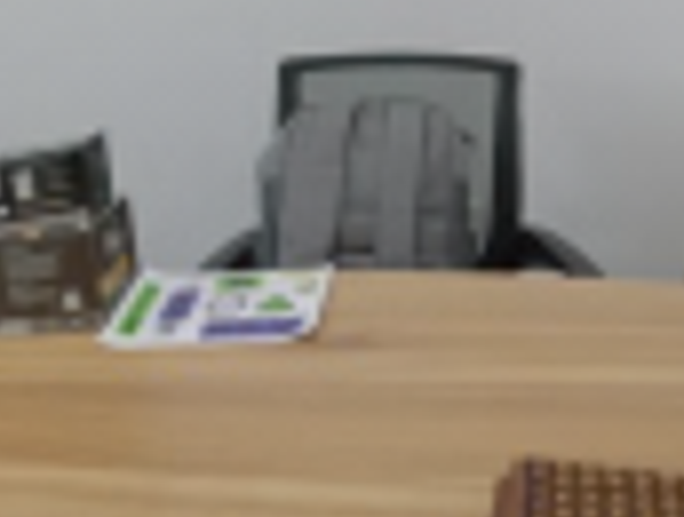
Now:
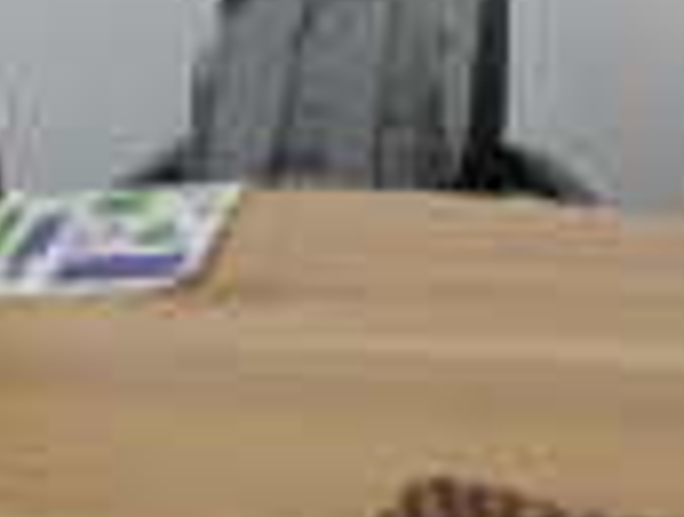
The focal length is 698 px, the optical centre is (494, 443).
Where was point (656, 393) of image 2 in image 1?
[628, 398]
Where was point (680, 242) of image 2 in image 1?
[655, 300]
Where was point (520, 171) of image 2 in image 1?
[536, 249]
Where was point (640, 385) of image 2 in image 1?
[617, 394]
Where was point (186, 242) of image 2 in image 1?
[299, 310]
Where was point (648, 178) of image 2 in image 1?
[646, 248]
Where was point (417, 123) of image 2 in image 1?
[449, 211]
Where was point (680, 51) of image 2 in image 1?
[673, 128]
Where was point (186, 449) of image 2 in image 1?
[329, 436]
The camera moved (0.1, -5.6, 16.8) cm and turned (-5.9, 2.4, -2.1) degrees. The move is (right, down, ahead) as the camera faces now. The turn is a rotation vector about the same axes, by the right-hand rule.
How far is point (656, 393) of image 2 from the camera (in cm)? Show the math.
In image 1: (628, 398)
Lens distortion: small
With the camera's turn undone = (628, 398) rotated by (5.9, -2.4, 2.1) degrees = (602, 330)
Shift in y = 330 - 393 = -63 px
Pixels from centre = 330 - 443 = -113 px
Depth = (focal length * move down - pixels from centre * move ahead) / shift = (698 * (-5.6) - (-113) * 16.8) / (-63) = (-3908.8 - (-1898.4)) / (-63) = -2010.4 / (-63) = 31.9 cm
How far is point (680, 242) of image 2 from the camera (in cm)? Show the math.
In image 1: (655, 300)
Lens distortion: too large to triangulate
Estimated depth: about 44.9 cm
